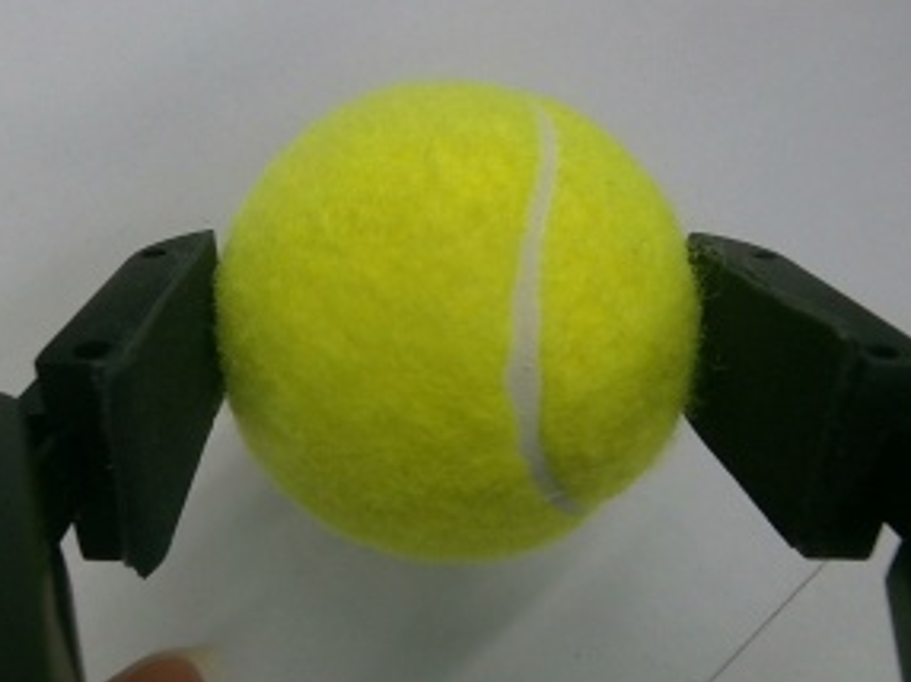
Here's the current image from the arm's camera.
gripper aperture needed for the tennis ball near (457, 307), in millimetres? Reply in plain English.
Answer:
For the tennis ball near (457, 307), the width is 68 mm.
